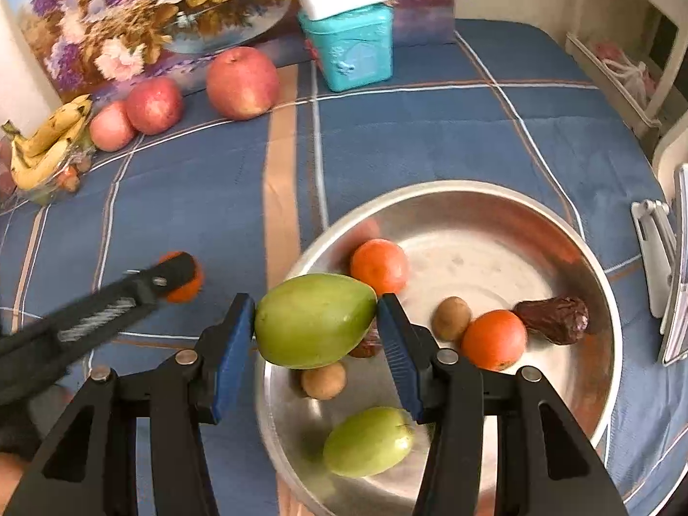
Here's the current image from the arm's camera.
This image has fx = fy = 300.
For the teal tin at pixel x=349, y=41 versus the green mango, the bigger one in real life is the teal tin.
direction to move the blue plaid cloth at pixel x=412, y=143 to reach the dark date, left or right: right
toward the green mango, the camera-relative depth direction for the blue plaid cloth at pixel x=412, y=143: closer
